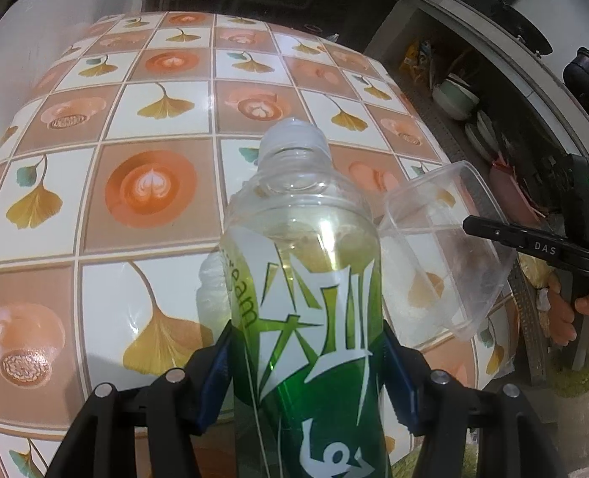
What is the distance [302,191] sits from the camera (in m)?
0.104

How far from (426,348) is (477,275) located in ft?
0.405

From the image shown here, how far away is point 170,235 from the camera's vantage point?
148 mm

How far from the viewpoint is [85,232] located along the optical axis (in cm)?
12.5

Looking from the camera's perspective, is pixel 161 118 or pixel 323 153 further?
pixel 161 118

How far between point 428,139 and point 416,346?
0.305m

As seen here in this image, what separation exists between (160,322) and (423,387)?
12.9 cm

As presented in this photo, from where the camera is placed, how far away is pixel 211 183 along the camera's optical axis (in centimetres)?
17.6

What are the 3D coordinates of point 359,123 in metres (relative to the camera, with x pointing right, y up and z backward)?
(0.075, 0.139, -0.281)

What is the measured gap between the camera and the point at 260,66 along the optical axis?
278mm

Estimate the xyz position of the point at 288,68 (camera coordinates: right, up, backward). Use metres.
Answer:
(-0.010, 0.229, -0.295)

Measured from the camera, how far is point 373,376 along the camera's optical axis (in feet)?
0.270

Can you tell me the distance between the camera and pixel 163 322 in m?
0.124

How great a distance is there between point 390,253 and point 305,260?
13.3 cm

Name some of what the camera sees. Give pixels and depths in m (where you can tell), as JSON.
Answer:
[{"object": "tiled table", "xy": [152, 105], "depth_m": 0.191}, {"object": "green-labelled clear plastic bottle", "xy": [308, 316]}, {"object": "container", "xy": [443, 253], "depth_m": 0.227}]

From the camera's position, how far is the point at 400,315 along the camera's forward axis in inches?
6.97

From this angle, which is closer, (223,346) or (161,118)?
(223,346)

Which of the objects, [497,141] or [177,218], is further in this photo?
[497,141]
